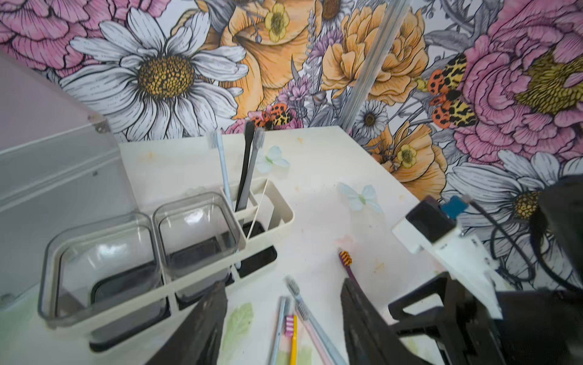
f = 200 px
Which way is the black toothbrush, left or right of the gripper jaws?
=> Left.
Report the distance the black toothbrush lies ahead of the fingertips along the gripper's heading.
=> About 6.3 in.
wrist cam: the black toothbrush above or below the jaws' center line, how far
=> Up: 0.7 in.
